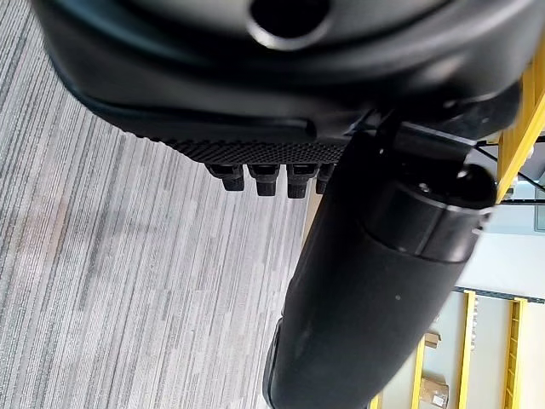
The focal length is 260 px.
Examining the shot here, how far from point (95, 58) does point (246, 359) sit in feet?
4.31

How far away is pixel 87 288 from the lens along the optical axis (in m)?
0.59

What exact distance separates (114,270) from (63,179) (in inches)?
9.36

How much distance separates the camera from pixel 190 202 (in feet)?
2.71

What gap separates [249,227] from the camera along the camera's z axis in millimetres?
1102

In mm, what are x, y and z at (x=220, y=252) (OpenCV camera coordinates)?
(-246, 142, 965)

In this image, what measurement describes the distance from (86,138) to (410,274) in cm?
71.9

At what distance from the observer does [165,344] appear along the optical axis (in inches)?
30.82

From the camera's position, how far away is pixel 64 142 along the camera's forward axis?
0.53 m

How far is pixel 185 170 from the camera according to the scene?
0.80m

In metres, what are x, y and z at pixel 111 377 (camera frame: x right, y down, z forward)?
(-0.442, 0.410, 0.645)

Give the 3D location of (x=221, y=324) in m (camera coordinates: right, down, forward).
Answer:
(-0.251, 0.423, 0.999)

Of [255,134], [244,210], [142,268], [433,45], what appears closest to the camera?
[433,45]

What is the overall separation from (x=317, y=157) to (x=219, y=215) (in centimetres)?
89.0

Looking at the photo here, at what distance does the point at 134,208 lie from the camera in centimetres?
67.2

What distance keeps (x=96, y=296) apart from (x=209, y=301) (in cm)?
38.2

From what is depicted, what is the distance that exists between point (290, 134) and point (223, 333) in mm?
1088

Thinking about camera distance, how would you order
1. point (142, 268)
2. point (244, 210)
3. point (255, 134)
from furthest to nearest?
1. point (244, 210)
2. point (142, 268)
3. point (255, 134)

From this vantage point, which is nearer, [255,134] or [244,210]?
[255,134]

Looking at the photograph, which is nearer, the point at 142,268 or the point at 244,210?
the point at 142,268

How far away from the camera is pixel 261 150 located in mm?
85

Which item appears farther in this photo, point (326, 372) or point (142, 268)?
point (142, 268)

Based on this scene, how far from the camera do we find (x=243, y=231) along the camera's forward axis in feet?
3.52
